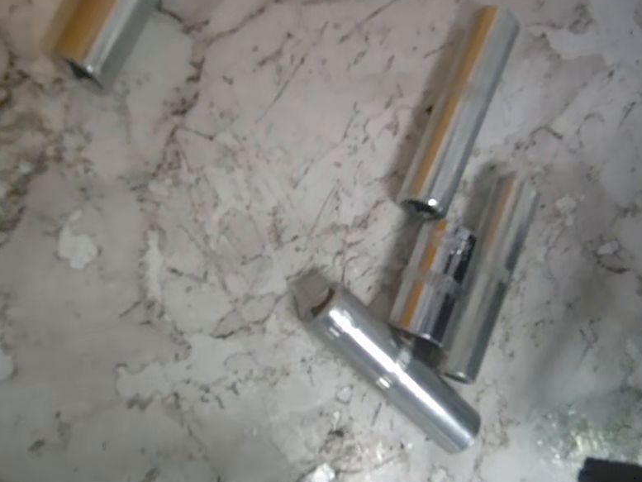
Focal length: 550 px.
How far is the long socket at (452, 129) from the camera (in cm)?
11.5
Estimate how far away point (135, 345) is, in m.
0.109
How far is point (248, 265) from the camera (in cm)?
11.6
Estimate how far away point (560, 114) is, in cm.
13.9
